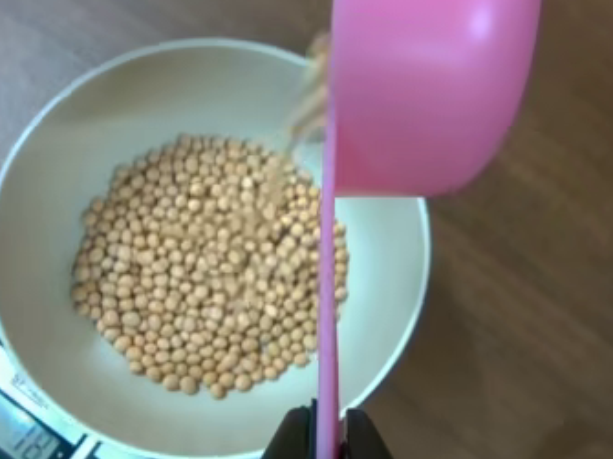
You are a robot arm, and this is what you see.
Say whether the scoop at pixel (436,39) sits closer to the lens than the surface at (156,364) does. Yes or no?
Yes.
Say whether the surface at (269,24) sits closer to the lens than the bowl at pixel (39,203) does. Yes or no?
No.
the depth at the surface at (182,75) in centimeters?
26.3 centimeters.
